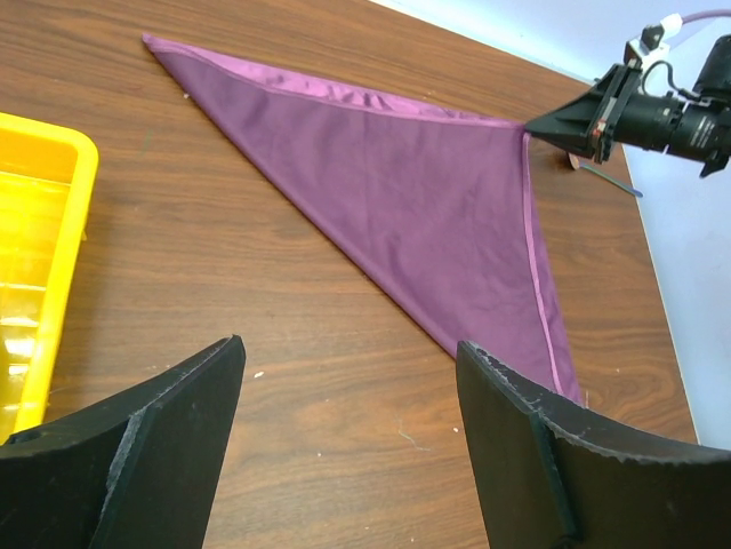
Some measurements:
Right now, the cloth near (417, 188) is 40.5cm from the gripper tips.
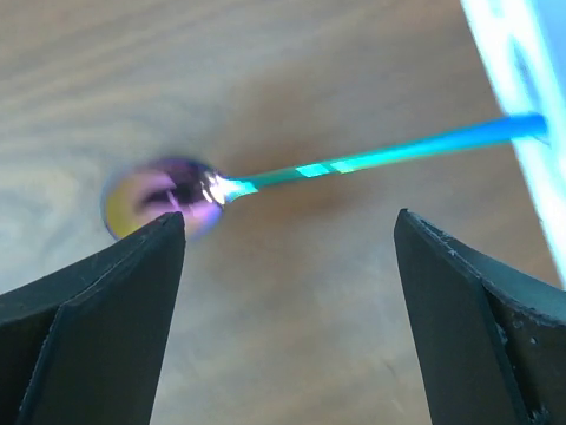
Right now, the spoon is 8.5cm from the gripper tips.
